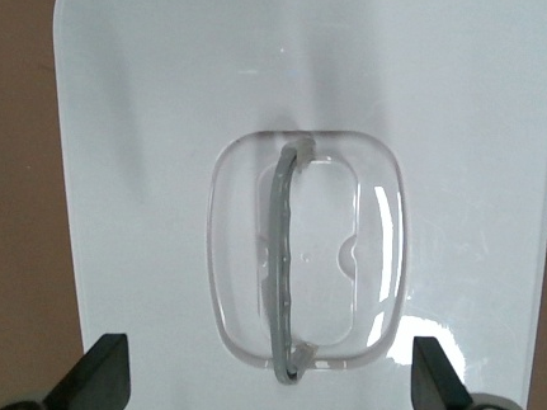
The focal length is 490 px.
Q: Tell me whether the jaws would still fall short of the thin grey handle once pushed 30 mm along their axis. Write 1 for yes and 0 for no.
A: 1
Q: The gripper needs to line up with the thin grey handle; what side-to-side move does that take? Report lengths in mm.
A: 5 right
